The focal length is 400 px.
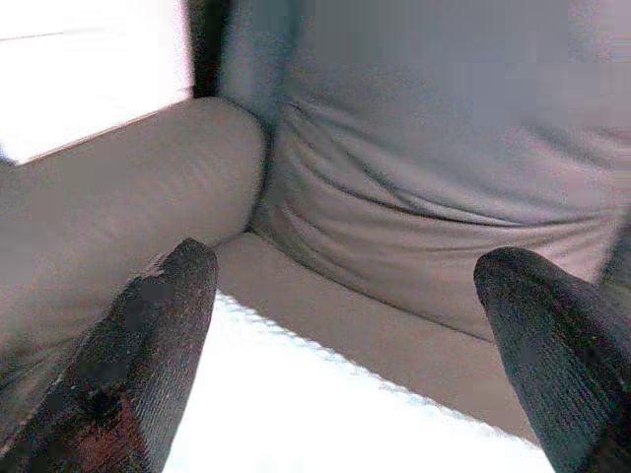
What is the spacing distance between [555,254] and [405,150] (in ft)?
0.764

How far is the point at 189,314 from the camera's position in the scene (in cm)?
8.0

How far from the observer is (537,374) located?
7.7cm

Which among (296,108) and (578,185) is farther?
(296,108)

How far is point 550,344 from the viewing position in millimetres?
72

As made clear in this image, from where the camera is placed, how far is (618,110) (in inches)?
16.14

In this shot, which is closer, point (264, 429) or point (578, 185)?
point (264, 429)

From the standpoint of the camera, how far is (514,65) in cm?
41.3

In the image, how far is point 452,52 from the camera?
43.1 centimetres

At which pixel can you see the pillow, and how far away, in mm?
(326,413), 321 mm

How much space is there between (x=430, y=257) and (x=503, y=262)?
44.5 centimetres

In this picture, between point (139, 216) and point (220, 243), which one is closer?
point (139, 216)

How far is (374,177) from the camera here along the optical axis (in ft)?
1.706

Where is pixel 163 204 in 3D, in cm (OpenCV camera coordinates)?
(-20.5, -3.8, 53.1)

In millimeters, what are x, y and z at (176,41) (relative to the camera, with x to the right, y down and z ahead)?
(-223, -308, 632)

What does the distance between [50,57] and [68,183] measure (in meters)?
0.150

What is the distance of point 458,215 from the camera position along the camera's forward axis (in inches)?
19.55

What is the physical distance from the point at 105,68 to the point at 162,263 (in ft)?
1.839
